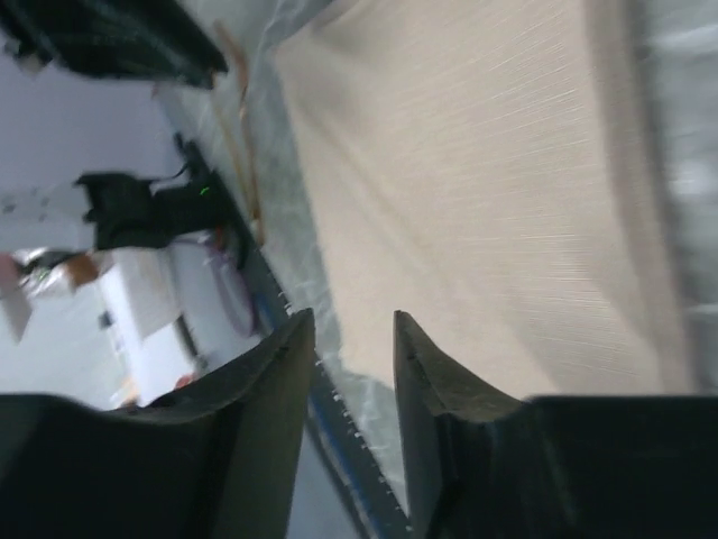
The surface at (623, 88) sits six inches from the camera.
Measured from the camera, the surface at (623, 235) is six inches away.
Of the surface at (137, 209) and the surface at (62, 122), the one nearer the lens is the surface at (137, 209).
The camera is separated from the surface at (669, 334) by six inches.
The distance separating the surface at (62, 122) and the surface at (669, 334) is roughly thirty-three inches.
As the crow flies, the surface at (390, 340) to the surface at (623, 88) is eight inches.
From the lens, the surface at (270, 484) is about three inches away.
